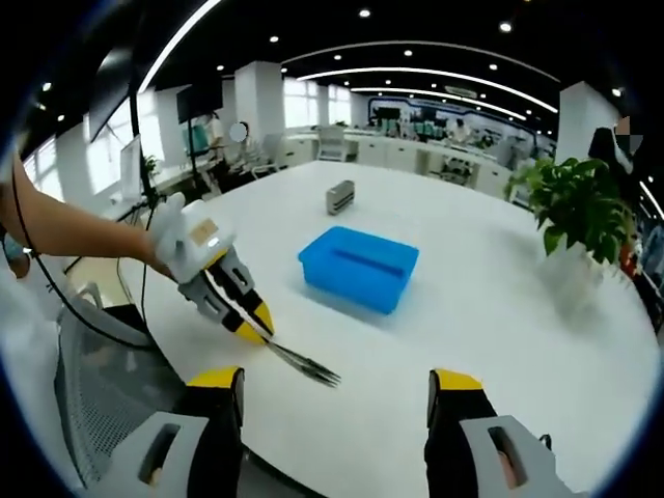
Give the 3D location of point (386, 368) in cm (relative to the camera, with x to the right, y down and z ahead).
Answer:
(6.3, 12.6, 24.1)

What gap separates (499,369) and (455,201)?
0.65m

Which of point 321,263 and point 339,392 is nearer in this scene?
point 339,392

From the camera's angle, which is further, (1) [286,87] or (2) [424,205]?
(1) [286,87]

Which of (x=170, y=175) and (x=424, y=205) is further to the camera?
(x=170, y=175)

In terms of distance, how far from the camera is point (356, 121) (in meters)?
5.46

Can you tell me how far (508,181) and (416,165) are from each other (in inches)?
46.34

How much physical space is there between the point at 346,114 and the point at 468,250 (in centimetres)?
678.6

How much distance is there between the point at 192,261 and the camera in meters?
0.17

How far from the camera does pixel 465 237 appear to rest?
1.618ft

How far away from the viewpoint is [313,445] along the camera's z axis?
16.8 cm

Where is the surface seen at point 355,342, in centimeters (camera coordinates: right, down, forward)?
(2.7, 10.1, 27.3)

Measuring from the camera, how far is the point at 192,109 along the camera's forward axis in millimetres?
1160

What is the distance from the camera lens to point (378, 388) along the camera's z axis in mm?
221

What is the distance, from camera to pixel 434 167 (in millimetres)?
3450

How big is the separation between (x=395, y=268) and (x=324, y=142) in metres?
2.97

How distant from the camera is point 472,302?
1.047ft

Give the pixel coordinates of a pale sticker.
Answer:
[203, 229]
